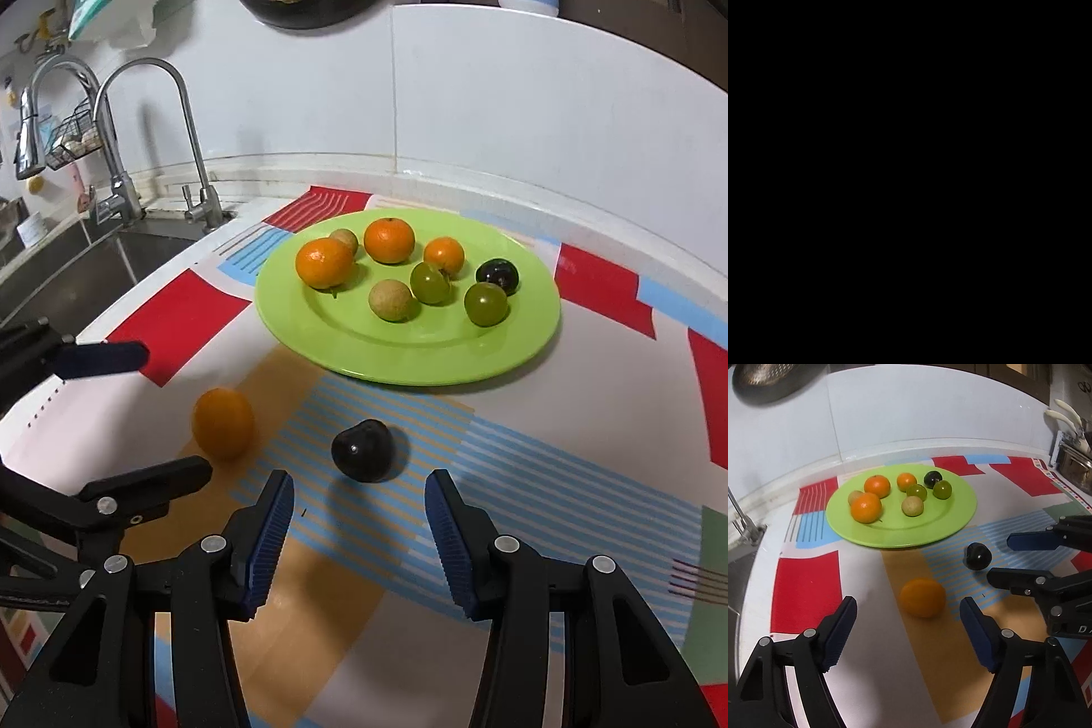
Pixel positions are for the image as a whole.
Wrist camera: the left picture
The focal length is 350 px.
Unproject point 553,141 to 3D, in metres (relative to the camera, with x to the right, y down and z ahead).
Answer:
(0.171, -0.204, 0.229)

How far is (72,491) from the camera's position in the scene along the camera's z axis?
14.1 centimetres

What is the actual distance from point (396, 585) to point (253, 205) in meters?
0.44

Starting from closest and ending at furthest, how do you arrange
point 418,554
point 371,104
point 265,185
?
1. point 418,554
2. point 371,104
3. point 265,185

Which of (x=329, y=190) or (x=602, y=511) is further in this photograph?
(x=329, y=190)

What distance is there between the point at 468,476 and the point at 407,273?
16.0 cm

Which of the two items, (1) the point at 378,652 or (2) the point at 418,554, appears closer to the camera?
(1) the point at 378,652

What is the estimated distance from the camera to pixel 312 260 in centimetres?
22.3

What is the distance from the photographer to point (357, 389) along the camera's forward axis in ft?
0.61

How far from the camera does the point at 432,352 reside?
0.618 feet

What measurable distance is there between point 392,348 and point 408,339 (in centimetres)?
1.8

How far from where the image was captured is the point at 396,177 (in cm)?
32.8

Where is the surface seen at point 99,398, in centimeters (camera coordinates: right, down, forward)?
(-18.4, 2.1, 18.8)

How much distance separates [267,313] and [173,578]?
169 mm

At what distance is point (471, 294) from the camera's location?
0.670ft

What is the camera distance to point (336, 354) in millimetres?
185

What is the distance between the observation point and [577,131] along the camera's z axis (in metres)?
0.21
